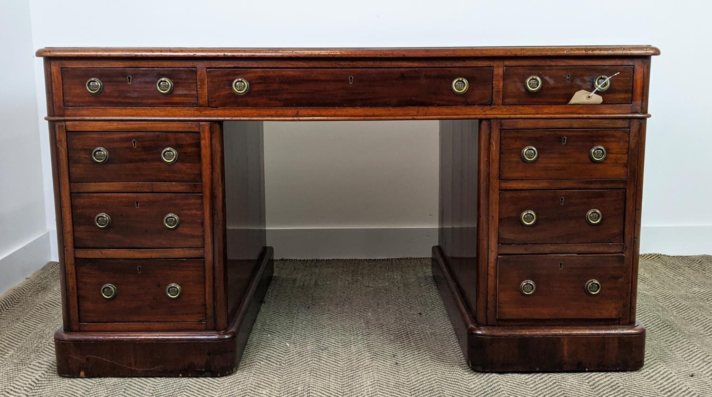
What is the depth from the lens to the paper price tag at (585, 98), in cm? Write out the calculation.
Opposite edges: (569, 101), (602, 101)
True span across the view ≈ 8.5 cm
Span in the image = 602 - 569 = 33 px
Focal length ≈ 650 px
Depth = focal length · true span / span in the image = 650 · 8.5 / 33 = 167.4 cm
